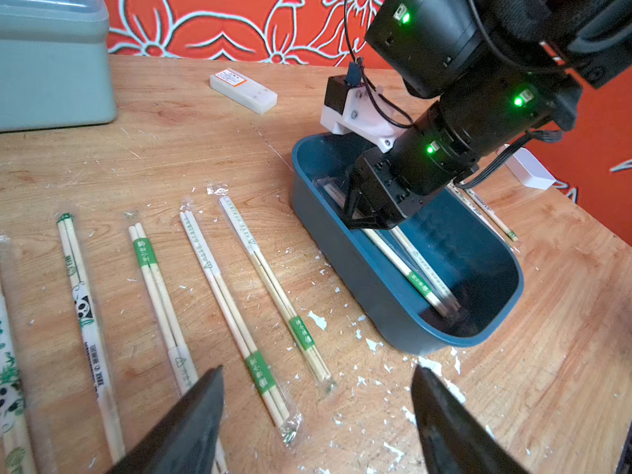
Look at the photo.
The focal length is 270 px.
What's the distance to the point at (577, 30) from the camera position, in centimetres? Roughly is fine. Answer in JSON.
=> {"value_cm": 14}
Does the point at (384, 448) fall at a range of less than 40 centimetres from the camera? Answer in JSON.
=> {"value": true}
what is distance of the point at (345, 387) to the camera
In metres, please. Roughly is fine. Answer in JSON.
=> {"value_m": 0.22}
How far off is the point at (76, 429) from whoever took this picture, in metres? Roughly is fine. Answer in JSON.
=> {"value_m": 0.16}
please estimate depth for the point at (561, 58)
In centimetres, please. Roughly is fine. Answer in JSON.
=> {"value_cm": 15}
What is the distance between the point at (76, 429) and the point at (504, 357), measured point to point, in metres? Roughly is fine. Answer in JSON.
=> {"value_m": 0.36}
